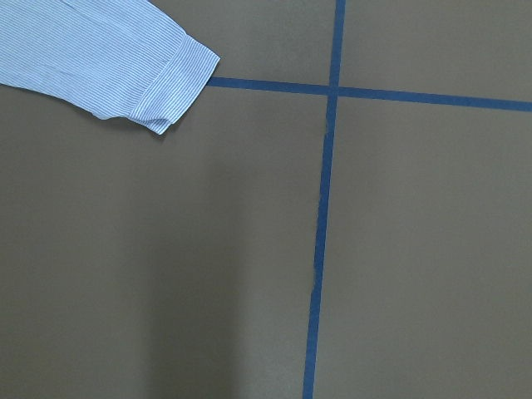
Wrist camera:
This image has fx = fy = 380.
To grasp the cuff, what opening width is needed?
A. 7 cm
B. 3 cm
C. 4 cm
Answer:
C
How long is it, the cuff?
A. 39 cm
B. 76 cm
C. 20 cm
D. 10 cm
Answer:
D
